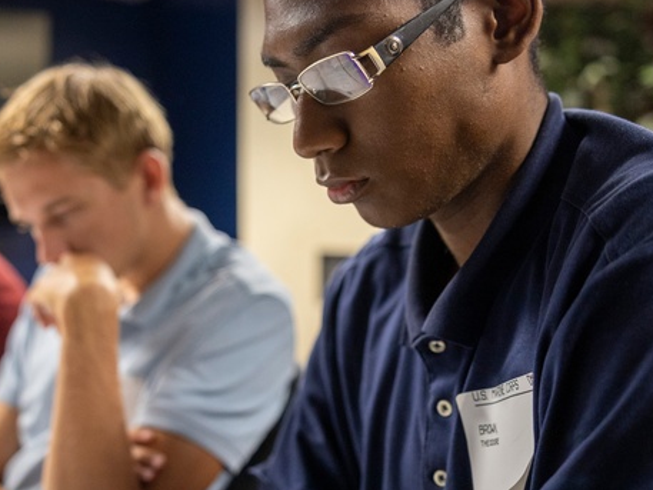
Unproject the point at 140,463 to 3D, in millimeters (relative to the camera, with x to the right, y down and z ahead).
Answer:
(-244, 287, 1264)

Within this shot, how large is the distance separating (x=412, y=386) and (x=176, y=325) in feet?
1.89

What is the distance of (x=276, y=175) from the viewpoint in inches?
124

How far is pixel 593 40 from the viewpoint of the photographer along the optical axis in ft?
11.8

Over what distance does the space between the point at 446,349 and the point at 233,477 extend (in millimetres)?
579

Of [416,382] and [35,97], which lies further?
[35,97]

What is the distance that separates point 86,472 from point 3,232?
140 inches

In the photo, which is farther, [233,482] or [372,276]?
[233,482]

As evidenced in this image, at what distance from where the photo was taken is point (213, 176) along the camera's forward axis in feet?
12.9

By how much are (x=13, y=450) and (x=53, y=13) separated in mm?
2811

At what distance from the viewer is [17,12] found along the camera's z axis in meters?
4.09

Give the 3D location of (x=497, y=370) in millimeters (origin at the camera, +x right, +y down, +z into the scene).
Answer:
(134, 99, 784)

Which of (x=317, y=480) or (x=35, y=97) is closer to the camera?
(x=317, y=480)

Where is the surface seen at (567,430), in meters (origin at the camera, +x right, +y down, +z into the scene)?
(0.15, 0.12, 0.65)

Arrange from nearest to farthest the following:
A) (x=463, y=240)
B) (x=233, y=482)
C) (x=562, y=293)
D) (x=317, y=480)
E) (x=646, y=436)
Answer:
(x=646, y=436) < (x=562, y=293) < (x=463, y=240) < (x=317, y=480) < (x=233, y=482)

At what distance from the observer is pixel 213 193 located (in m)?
3.99

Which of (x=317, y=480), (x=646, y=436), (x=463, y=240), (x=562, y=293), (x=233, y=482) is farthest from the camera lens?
(x=233, y=482)

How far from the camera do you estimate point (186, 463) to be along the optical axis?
1.29 meters

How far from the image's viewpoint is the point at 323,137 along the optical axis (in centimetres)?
78

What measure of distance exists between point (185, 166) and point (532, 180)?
341 centimetres

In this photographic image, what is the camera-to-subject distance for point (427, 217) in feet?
2.93

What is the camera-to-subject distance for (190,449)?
129cm

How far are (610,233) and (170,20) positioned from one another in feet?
11.8
